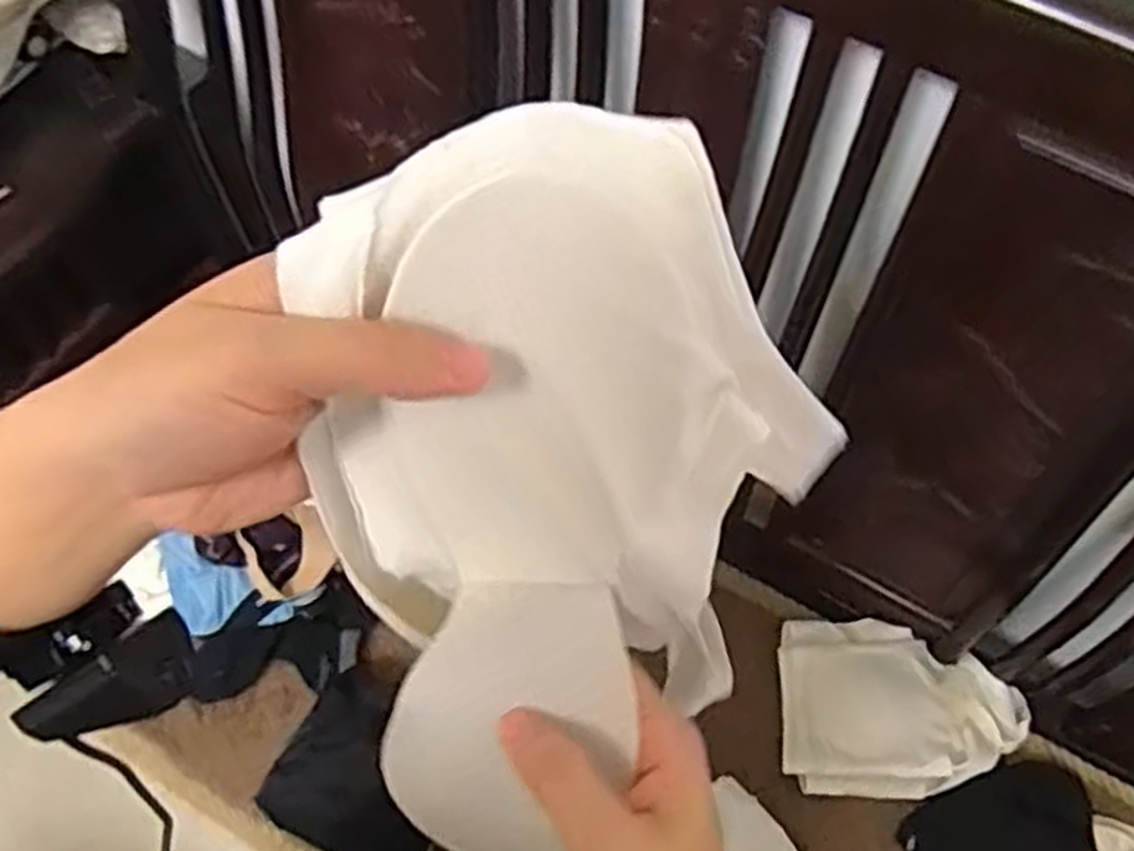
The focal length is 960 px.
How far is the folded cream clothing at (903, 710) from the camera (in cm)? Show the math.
Endpoints: (781, 713), (1030, 713)
Real size ~ 25.3 cm
Size in the image = 1030 - 781 = 249 px
Distance from the camera = focal length * real size / size in the image = 960 * 25.3 / 249 = 97.5 cm
